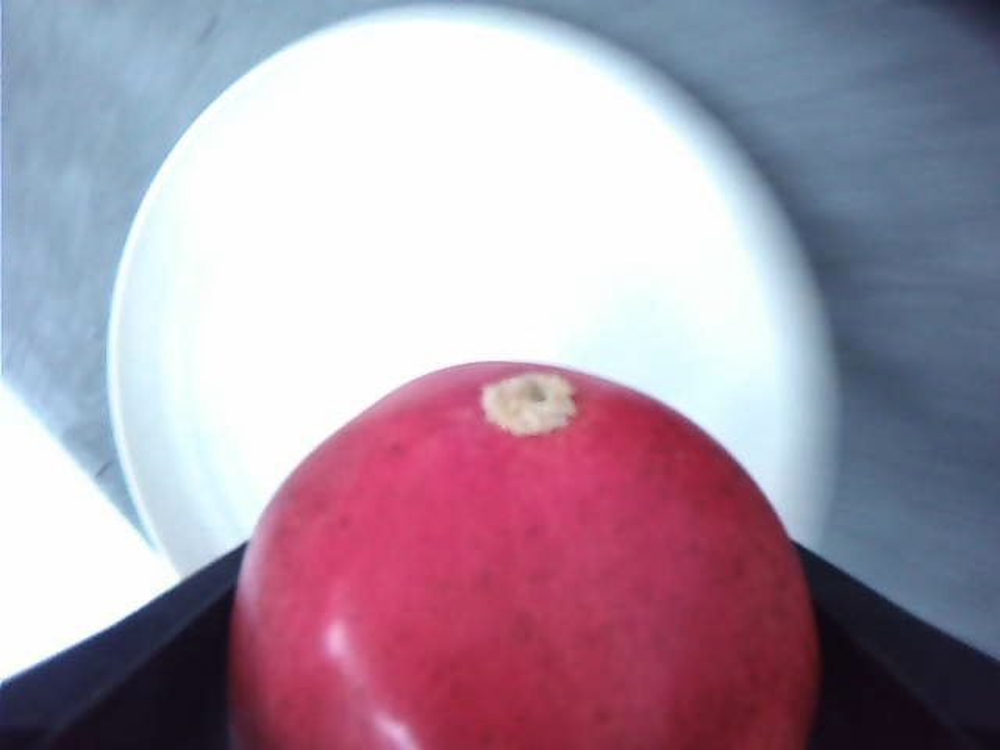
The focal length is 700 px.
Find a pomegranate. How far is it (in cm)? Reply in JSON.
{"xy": [524, 580], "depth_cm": 6.5}
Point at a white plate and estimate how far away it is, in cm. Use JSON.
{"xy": [471, 205], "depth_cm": 20.3}
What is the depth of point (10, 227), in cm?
25.3
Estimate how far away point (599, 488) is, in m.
0.071
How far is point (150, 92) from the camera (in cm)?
23.1
